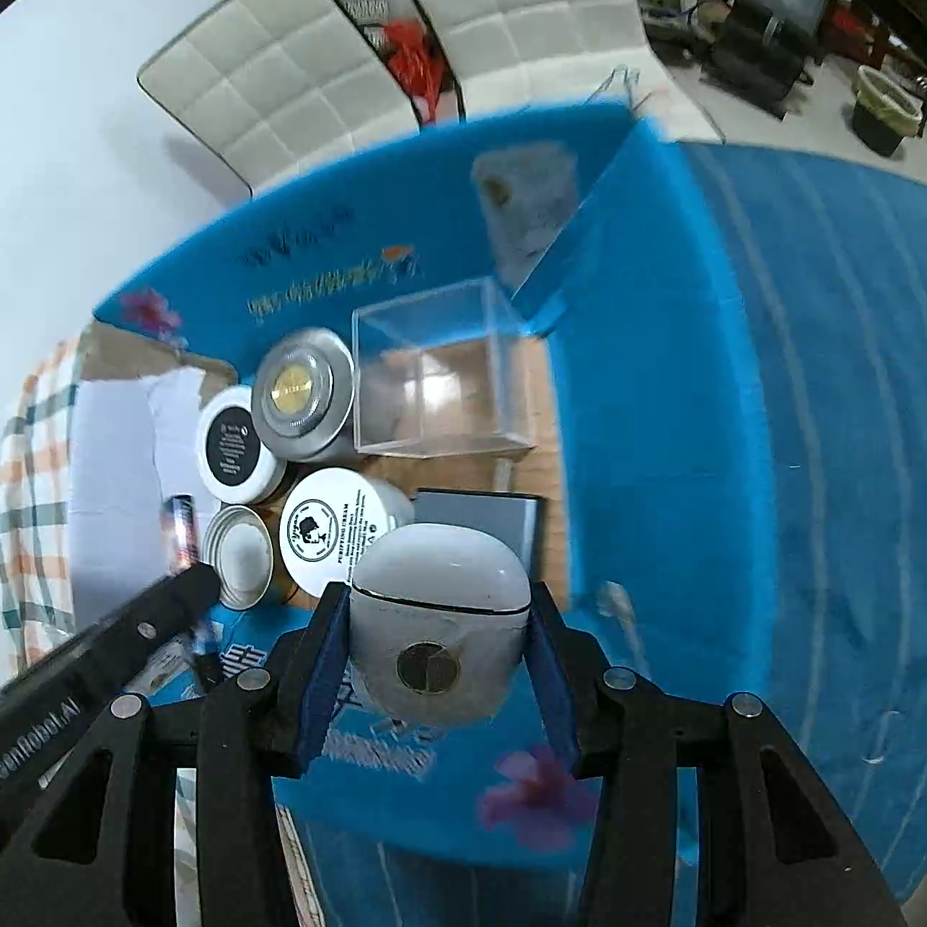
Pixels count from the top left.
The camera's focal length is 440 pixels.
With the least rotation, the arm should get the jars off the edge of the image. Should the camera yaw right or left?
Right
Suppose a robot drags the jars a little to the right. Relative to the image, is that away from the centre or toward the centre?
Toward the centre
